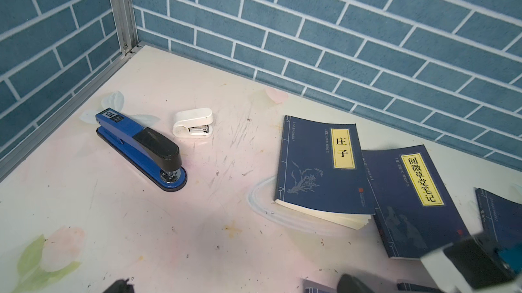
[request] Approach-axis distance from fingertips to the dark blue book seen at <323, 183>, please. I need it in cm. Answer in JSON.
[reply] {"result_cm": 21.5}
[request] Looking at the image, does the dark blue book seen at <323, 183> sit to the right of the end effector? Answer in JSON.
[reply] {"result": true}
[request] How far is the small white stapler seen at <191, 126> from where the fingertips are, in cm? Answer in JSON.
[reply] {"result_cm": 27.5}
